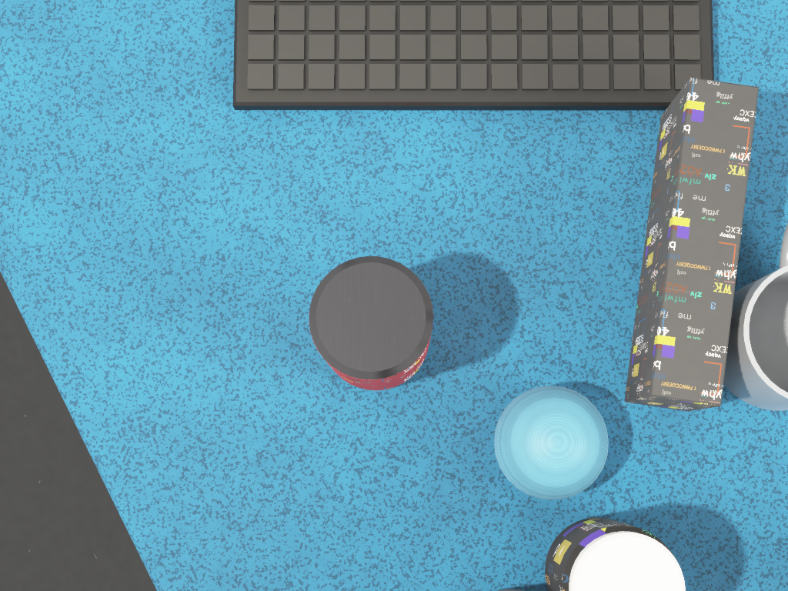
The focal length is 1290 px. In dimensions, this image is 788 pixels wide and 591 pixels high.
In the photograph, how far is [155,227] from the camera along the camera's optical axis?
80.7cm

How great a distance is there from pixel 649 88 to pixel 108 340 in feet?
1.217

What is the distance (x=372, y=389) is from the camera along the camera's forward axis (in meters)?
0.782

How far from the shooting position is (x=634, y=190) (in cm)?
80.8

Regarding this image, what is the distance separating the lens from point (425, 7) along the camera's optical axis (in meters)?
0.806

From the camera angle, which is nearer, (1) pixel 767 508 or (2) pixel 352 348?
(2) pixel 352 348

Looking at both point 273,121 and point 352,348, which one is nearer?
point 352,348

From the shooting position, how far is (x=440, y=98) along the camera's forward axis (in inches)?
31.56

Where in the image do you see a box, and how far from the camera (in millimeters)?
[692,247], 716 millimeters

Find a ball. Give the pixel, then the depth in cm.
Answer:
[551, 442], 72.3 cm

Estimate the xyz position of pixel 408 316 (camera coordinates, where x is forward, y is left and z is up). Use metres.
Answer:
(0.676, -0.007, -0.011)

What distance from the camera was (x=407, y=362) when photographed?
26.59 inches

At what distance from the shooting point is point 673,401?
2.368ft

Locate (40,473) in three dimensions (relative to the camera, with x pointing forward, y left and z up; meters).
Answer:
(1.679, 0.462, -0.233)

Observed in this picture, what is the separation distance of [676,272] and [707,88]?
107 millimetres

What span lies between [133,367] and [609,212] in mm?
312

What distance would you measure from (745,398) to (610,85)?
0.688 ft

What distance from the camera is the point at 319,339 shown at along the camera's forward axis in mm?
676

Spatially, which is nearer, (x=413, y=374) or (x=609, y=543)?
(x=609, y=543)
